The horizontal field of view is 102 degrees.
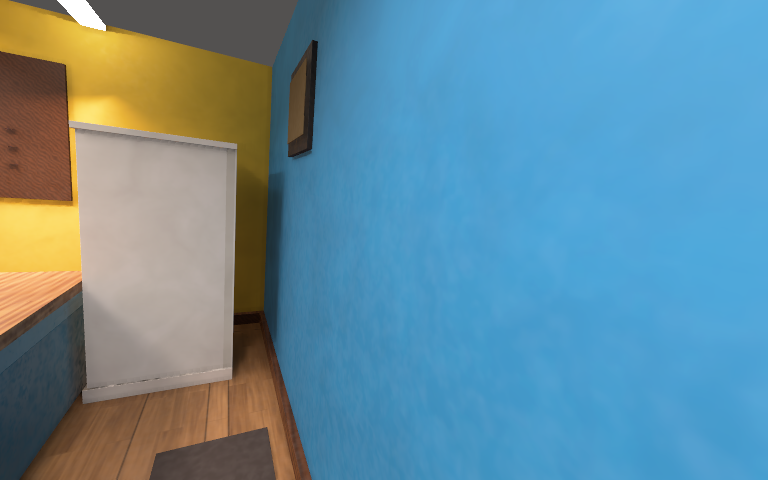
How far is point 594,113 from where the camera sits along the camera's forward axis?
1.284ft

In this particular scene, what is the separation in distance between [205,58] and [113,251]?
6.914 ft

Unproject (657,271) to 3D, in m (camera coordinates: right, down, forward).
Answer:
(0.291, 0.034, 0.332)

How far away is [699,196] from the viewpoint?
0.30m

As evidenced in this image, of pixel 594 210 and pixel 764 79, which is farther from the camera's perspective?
pixel 594 210

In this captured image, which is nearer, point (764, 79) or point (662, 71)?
point (764, 79)

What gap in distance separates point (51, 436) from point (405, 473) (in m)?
2.37

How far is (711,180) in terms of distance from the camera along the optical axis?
11.65 inches

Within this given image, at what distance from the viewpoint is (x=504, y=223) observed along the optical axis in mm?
515

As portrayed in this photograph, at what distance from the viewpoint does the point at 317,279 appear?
156.0 cm

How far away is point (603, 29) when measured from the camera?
1.258 feet

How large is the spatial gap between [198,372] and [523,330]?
2.72 meters

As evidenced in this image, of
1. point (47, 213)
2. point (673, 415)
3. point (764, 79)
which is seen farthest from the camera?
point (47, 213)

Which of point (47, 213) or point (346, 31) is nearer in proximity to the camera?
point (346, 31)

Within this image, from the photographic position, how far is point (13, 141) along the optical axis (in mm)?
2564

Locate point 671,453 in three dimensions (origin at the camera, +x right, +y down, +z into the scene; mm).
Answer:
(294, 219, 319)

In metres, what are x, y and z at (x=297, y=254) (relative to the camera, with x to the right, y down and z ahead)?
(-0.557, 0.093, 2.008)

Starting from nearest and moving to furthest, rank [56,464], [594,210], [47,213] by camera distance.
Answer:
[594,210] → [56,464] → [47,213]

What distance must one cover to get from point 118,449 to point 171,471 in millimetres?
415

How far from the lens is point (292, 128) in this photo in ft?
6.53

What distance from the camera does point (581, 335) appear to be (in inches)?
15.80

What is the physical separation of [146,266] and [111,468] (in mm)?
1178

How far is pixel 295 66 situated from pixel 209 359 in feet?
7.56
